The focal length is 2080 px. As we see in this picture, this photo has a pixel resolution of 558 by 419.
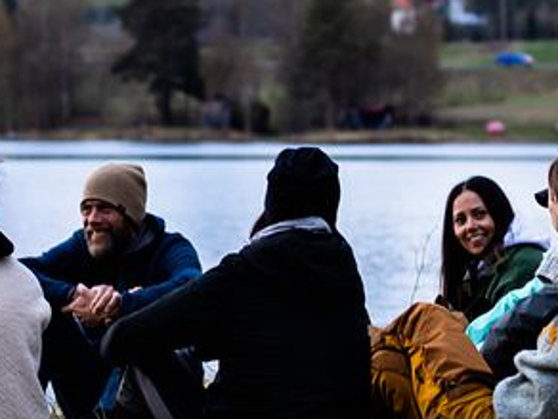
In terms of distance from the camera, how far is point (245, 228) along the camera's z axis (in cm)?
3270

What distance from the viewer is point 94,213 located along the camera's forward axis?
9.27m

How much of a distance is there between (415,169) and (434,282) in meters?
36.1

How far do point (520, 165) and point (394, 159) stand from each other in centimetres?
688

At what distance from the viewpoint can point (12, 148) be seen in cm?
7583

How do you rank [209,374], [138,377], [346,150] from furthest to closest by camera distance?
1. [346,150]
2. [209,374]
3. [138,377]

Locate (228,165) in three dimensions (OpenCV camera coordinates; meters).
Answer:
(-1.47, -1.28, 60.45)

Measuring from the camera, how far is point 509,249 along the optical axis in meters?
9.11

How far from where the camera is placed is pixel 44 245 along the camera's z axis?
28.6 m

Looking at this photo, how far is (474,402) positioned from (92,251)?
2271 mm

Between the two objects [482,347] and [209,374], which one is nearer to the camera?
[482,347]

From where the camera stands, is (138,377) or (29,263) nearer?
(138,377)

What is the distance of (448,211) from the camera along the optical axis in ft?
30.1

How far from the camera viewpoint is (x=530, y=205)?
41.3 m

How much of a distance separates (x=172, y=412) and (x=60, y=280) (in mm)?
1936

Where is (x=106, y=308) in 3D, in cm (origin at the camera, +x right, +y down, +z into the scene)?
(-71, 41, 857)

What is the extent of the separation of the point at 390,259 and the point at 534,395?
19.8 m

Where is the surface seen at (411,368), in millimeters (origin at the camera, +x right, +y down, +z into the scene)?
(511, 611, 8036)

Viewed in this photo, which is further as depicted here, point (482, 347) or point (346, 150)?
point (346, 150)

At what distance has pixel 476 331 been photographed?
856 cm

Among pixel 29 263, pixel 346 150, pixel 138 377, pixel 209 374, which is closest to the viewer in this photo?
pixel 138 377

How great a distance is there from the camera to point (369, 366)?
7672 mm

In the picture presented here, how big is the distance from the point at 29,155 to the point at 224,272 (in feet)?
198
